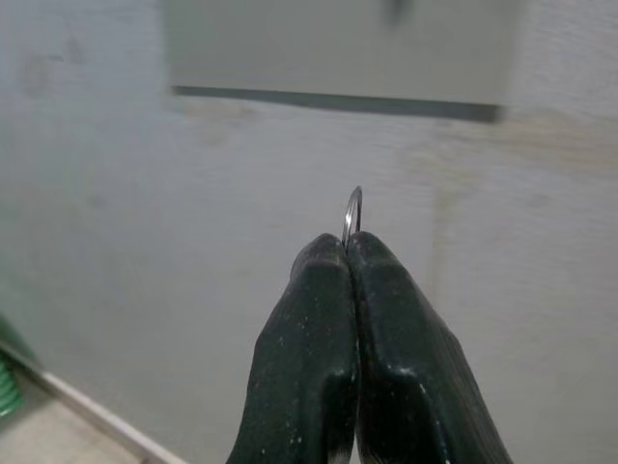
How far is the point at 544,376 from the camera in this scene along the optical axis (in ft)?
0.95

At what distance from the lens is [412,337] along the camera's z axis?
0.06m

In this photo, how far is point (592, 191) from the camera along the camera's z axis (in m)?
0.22

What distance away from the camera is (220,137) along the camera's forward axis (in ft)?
1.13

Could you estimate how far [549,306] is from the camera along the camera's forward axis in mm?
266

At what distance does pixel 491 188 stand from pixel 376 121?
0.09 meters

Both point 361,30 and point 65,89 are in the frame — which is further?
point 65,89

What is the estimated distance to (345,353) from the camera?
0.06 meters

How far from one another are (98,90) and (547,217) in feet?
1.39

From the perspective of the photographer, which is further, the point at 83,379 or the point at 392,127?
the point at 83,379

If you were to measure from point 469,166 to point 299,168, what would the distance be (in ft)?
0.43

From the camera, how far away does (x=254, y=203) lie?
0.36m

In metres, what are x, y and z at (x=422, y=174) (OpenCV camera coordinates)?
(0.078, -0.037, 0.269)

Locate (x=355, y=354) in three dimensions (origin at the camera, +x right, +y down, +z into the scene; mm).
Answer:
(7, 19, 60)

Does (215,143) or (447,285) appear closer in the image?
(447,285)

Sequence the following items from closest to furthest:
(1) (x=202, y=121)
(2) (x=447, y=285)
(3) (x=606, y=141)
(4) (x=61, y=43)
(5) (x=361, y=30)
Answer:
1. (3) (x=606, y=141)
2. (5) (x=361, y=30)
3. (2) (x=447, y=285)
4. (1) (x=202, y=121)
5. (4) (x=61, y=43)

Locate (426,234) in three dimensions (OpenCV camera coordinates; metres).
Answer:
(0.086, 0.004, 0.287)

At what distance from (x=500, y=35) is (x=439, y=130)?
2.43 inches

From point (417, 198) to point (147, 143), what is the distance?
0.917 feet

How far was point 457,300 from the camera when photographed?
29.8cm

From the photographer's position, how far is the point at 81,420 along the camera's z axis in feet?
3.19

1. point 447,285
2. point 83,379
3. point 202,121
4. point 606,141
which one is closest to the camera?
point 606,141

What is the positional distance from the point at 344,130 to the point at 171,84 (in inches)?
6.76
